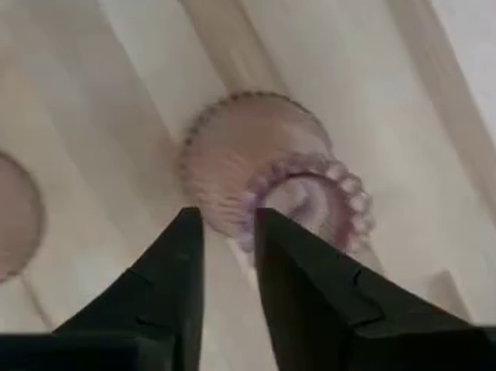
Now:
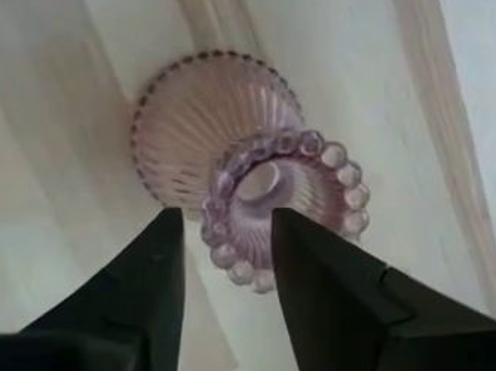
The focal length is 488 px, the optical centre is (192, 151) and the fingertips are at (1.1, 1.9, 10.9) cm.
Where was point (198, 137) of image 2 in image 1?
[234, 166]
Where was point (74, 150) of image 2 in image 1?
[134, 190]
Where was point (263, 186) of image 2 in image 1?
[290, 203]
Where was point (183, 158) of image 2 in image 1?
[225, 186]
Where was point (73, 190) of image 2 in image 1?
[137, 224]
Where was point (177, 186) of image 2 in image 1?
[223, 210]
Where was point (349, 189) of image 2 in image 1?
[352, 197]
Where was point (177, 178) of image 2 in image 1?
[222, 204]
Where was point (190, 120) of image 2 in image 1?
[227, 153]
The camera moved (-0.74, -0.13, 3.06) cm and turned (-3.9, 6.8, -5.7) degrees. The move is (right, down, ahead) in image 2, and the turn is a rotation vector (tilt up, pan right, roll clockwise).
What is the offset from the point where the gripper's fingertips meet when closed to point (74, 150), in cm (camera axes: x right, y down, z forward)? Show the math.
In image 1: (134, 190)
Lens distortion: small
Without the rotation = (134, 190) rotated by (3.9, -6.8, 5.7) degrees = (72, 148)
Shift in x = 72 - 74 = -2 px, too small to triangulate
Estimated depth ~ 18.6 cm
Right of the camera = (x - centre x) * depth / focal length = (74 - 192) * 18.6 / 488 = -4.5 cm
Down from the camera = (y - centre y) * depth / focal length = (150 - 151) * 18.6 / 488 = 0.0 cm
From the fingertips = (right, down, depth) - fingertips = (-4.5, 0.0, 18.6) - (1.1, 1.9, 10.9) = (-5.6, -1.9, 7.7) cm
Between the fingers? no
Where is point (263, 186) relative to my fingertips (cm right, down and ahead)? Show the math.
In image 1: (290, 203)
Lens distortion: small
Without the rotation = (290, 203) rotated by (3.9, -6.8, 5.7) degrees = (227, 175)
Shift in x = 227 - 263 = -36 px
Pixels from centre = 227 - 192 = 35 px
Depth = (focal length * move right - pixels from centre * move ahead) / shift = (488 * (-0.74) - 35 * 3.06) / (-36) = (-361.12 - 107.1) / (-36) = -468.22 / (-36) = 13.0 cm
Right of the camera = (x - centre x) * depth / focal length = (263 - 192) * 13.0 / 488 = 1.9 cm
Down from the camera = (y - centre y) * depth / focal length = (186 - 151) * 13.0 / 488 = 0.9 cm
From the fingertips = (right, down, depth) - fingertips = (1.9, 0.9, 13.0) - (1.1, 1.9, 10.9) = (0.8, -1.0, 2.1) cm
Between the fingers? no
